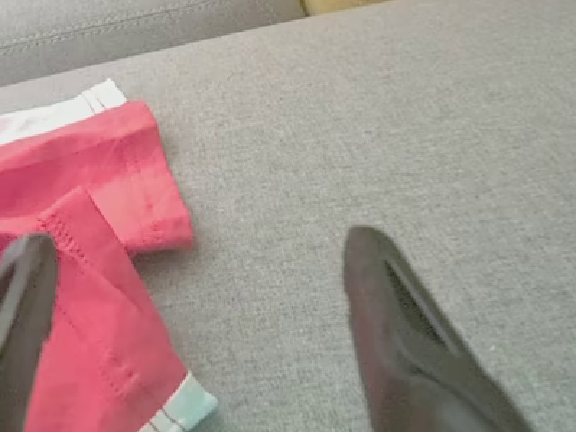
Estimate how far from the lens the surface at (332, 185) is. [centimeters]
28.0 cm
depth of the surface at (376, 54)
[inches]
14.6 in
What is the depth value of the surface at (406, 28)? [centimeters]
39.9 cm
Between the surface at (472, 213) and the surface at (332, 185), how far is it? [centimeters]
5.2 cm
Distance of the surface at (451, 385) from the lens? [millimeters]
84 mm
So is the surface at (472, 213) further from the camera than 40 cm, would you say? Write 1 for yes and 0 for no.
0
